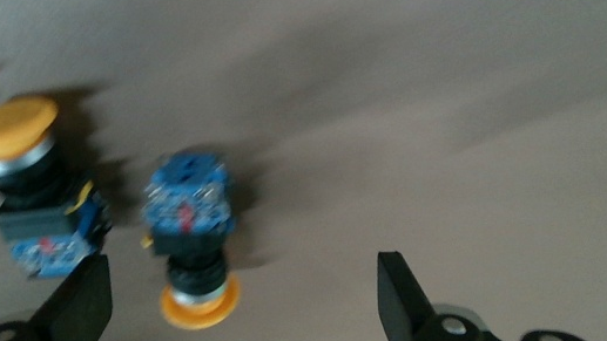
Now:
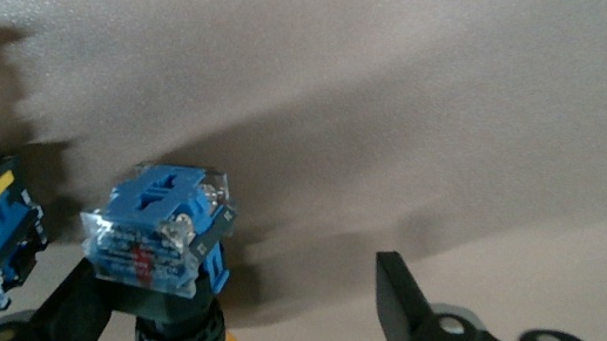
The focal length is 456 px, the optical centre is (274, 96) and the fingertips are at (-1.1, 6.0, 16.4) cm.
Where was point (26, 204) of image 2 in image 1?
[99, 201]
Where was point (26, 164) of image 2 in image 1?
[99, 174]
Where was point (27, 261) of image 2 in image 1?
[101, 240]
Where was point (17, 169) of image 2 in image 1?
[93, 178]
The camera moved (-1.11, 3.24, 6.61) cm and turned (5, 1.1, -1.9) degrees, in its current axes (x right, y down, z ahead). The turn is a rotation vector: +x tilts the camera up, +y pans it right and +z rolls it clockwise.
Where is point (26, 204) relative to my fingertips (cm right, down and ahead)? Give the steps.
Same point in image 1: (99, 201)
Lens distortion: small
Corrected for the turn = (99, 201) rotated by (-5, -1.1, 1.9) degrees = (80, 239)
Shift in x = 80 - 26 = 54 px
Pixels from centre = 80 - 274 = -194 px
Depth = (focal length * move right - pixels from centre * move ahead) / shift = (456 * (-1.11) - (-194) * 6.61) / 54 = (-506.16 - (-1282.34)) / 54 = 776.18 / 54 = 14.4 cm
Right of the camera = (x - centre x) * depth / focal length = (26 - 274) * 14.4 / 456 = -7.8 cm
Down from the camera = (y - centre y) * depth / focal length = (204 - 96) * 14.4 / 456 = 3.4 cm
Offset = (right, down, depth) - fingertips = (-7.8, 3.4, 14.4) - (-1.1, 6.0, 16.4) = (-6.7, -2.6, -2.0) cm
If I closed now, would that point be between the fingertips? no
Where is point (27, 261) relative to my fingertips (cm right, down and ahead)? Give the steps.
Same point in image 1: (101, 240)
Lens distortion: small
Corrected for the turn = (101, 240) rotated by (-5, -1.1, 1.9) degrees = (80, 280)
Shift in x = 80 - 27 = 53 px
Pixels from centre = 80 - 274 = -194 px
Depth = (focal length * move right - pixels from centre * move ahead) / shift = (456 * (-1.11) - (-194) * 6.61) / 53 = (-506.16 - (-1282.34)) / 53 = 776.18 / 53 = 14.6 cm
Right of the camera = (x - centre x) * depth / focal length = (27 - 274) * 14.6 / 456 = -7.9 cm
Down from the camera = (y - centre y) * depth / focal length = (261 - 96) * 14.6 / 456 = 5.3 cm
Offset = (right, down, depth) - fingertips = (-7.9, 5.3, 14.6) - (-1.1, 6.0, 16.4) = (-6.8, -0.7, -1.8) cm
If I closed now, would that point be between the fingertips? no
